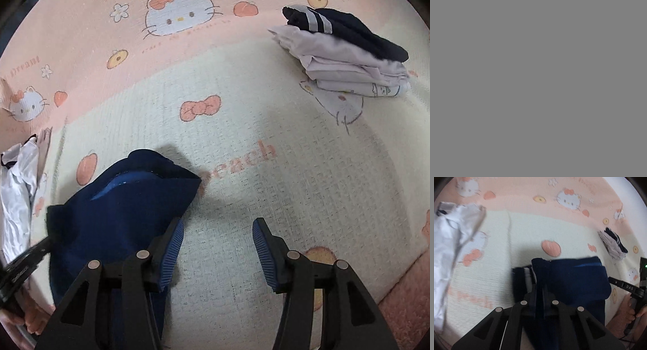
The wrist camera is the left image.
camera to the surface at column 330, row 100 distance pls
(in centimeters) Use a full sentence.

Seen from the camera, the surface at column 330, row 100 lies at a depth of 16.0 centimeters.

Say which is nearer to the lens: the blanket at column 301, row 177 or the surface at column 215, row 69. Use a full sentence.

The blanket at column 301, row 177 and the surface at column 215, row 69 differ in depth, and the closer of them is the blanket at column 301, row 177.

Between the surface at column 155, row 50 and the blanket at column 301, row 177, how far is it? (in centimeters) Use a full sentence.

The Euclidean distance from the blanket at column 301, row 177 to the surface at column 155, row 50 measures 36.8 centimeters.

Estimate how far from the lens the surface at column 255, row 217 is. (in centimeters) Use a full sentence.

From the lens, the surface at column 255, row 217 is about 13.8 centimeters away.

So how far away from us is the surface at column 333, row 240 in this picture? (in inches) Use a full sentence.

The surface at column 333, row 240 appears at a camera distance of 4.5 inches.

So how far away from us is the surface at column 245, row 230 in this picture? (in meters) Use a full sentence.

The depth of the surface at column 245, row 230 is 0.136 meters.

